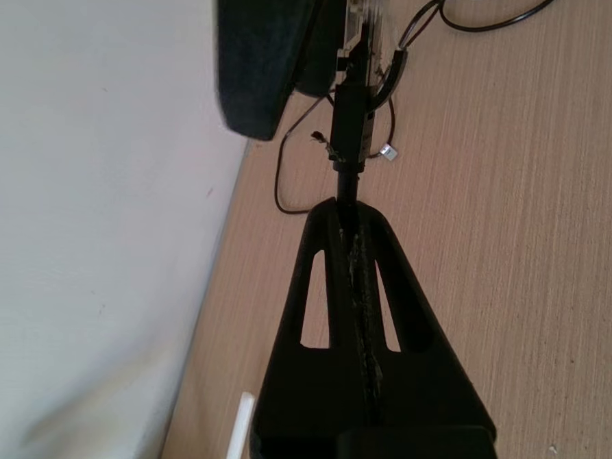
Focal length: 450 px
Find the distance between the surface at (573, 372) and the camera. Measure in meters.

0.281 m or so.

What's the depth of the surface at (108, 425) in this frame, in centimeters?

44.8 cm, roughly.

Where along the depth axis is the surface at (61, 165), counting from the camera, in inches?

The camera is 16.4 in from the surface at (61, 165).

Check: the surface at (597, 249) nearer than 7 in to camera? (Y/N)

N

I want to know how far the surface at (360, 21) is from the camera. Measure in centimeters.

Around 10.4 cm.

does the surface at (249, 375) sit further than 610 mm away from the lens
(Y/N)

N

